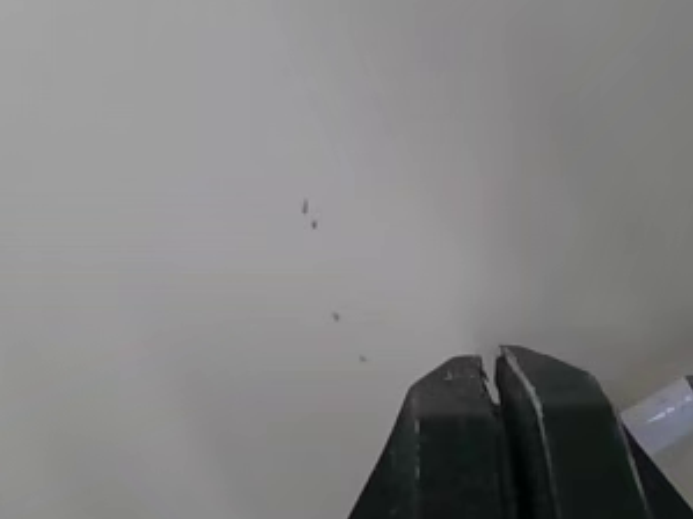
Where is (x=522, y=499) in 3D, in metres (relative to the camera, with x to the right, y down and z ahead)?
(0.014, 0.019, 0.071)

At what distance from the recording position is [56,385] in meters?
0.123

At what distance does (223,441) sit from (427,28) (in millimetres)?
58

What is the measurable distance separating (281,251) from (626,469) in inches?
2.21

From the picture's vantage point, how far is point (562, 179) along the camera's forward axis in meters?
0.103

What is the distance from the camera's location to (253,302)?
115mm

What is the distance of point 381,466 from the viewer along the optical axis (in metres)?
0.075

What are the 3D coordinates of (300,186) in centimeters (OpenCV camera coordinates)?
(-0.5, -0.9, 11.1)

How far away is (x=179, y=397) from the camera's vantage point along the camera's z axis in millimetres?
119

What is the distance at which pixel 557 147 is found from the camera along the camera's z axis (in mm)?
103

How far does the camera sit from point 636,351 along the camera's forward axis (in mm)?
103

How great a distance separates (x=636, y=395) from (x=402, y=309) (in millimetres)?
30

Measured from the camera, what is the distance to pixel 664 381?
4.05 inches

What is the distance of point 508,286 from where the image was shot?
0.106 m

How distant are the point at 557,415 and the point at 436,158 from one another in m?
0.041

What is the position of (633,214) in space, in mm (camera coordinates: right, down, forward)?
(33, -5, 102)

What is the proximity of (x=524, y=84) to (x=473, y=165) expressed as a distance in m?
0.011
